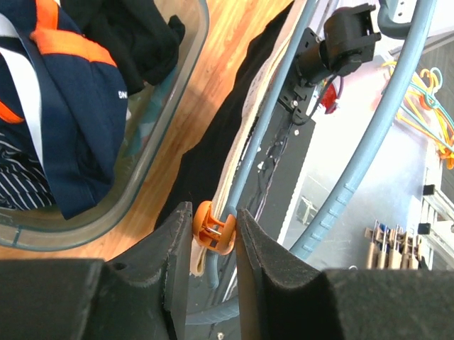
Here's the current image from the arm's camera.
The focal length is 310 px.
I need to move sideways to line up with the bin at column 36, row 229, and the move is 14.9 centimetres left.
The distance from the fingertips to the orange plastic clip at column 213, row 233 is 1.8 centimetres.
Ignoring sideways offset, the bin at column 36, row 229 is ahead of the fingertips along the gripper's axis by 4.1 centimetres.
